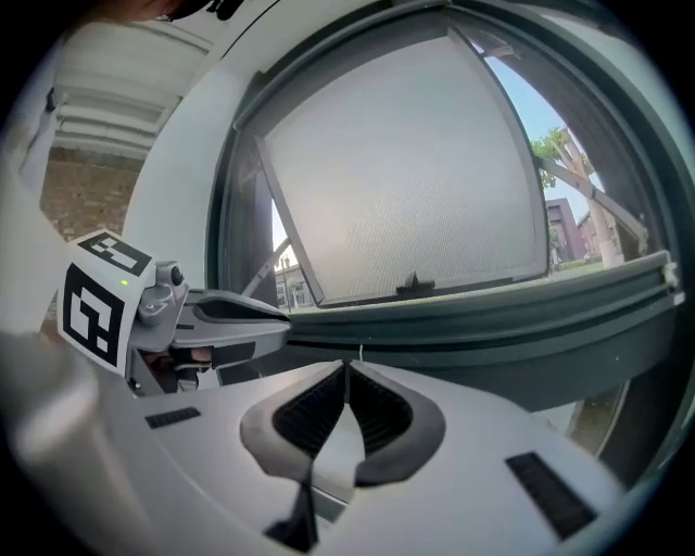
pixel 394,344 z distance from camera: 15.6 centimeters
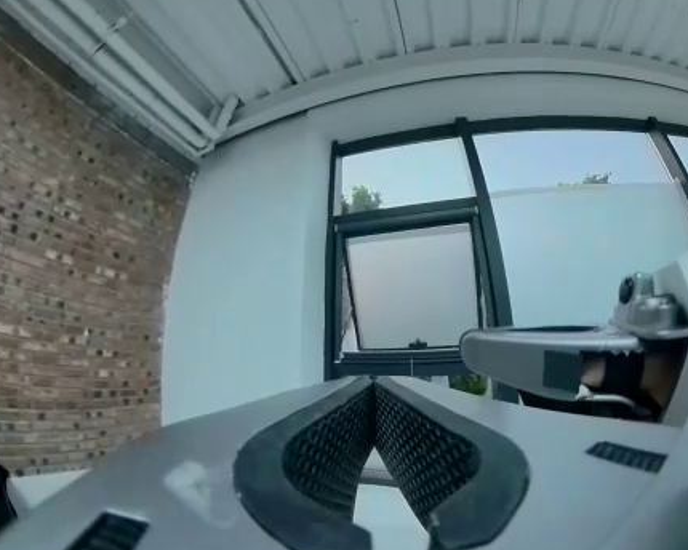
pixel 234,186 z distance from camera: 151.9 centimeters
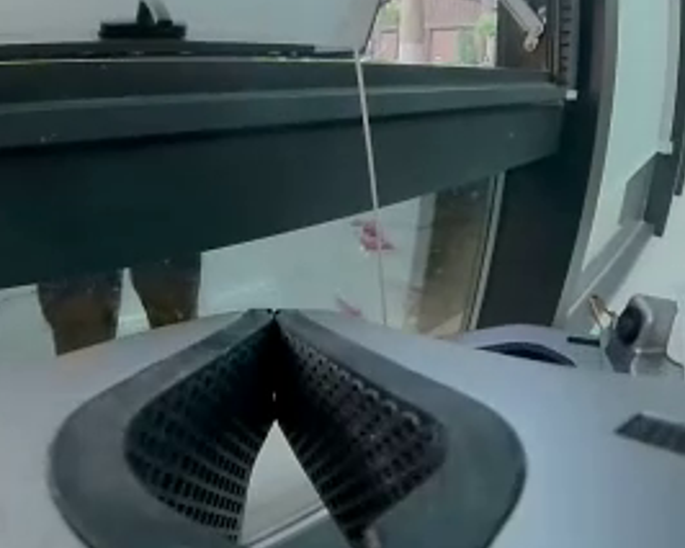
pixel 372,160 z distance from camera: 25.0 centimeters
